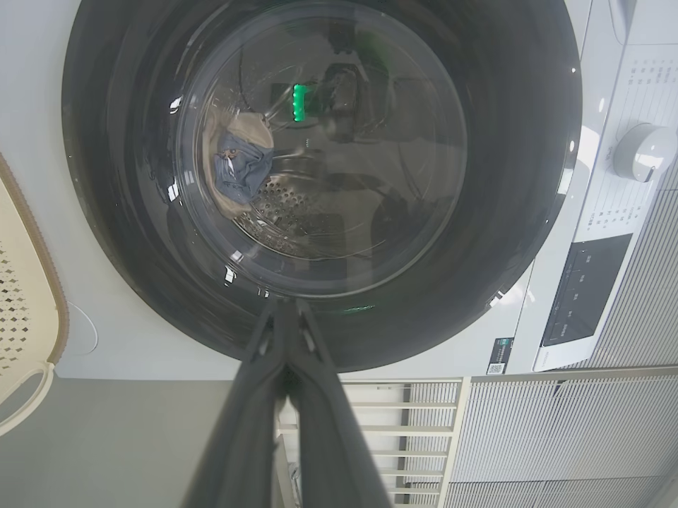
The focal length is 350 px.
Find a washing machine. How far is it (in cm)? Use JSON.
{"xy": [448, 129], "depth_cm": 34.8}
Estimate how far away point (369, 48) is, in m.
0.33
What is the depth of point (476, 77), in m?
0.30
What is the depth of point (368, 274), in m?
0.41
